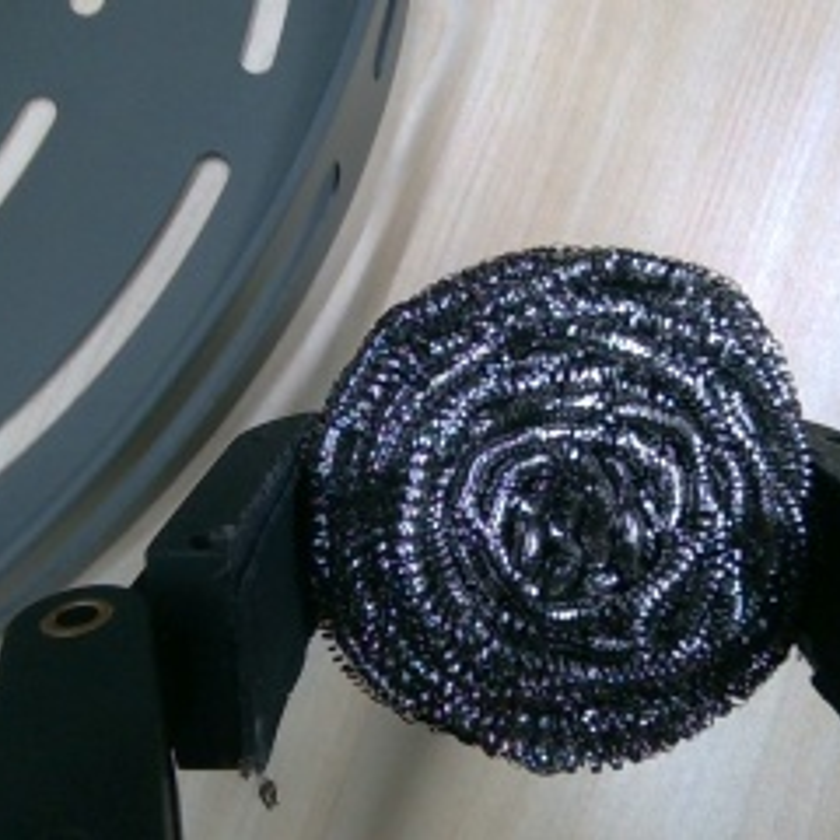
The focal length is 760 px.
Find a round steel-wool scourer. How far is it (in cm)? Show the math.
Location: (558, 460)
Opposite edges: (558, 250), (558, 768)
Size in pixels = 768 − 250 = 518 px
Actual size ≈ 5.4 cm
Distance = focal length × actual size / size in pixels = 760 × 5.4 / 518 = 7.9 cm
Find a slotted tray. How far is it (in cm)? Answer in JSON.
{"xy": [43, 180], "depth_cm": 16.5}
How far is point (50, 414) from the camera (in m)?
0.161
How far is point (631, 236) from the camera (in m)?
0.172
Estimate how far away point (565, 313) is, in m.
0.079
